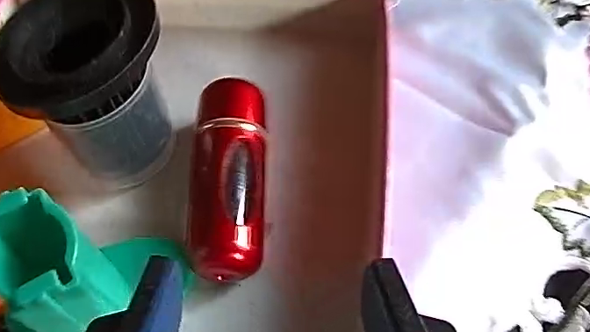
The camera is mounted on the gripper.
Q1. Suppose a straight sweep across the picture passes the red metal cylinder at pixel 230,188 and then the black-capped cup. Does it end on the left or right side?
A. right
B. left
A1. B

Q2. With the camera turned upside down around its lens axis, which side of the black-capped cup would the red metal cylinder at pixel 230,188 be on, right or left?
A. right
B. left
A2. B

